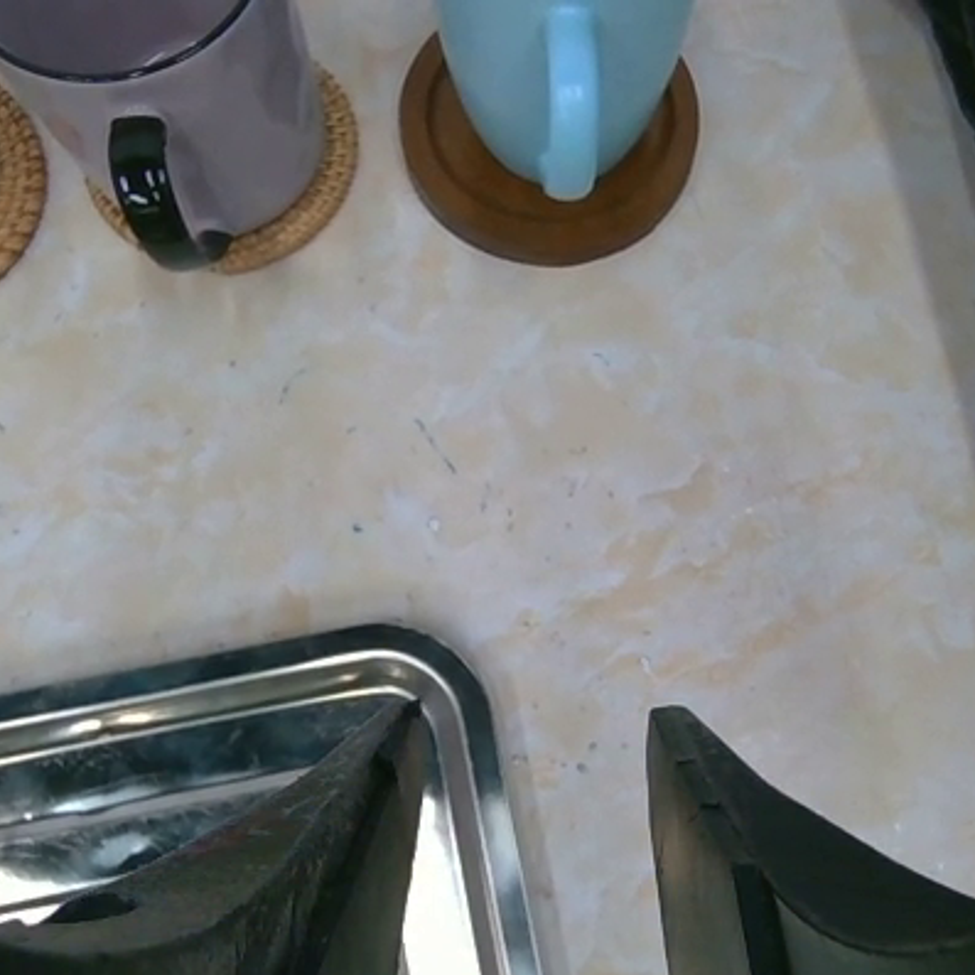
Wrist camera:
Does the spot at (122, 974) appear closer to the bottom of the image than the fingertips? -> Yes
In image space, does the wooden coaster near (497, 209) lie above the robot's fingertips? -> Yes
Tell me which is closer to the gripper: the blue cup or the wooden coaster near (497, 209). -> The blue cup
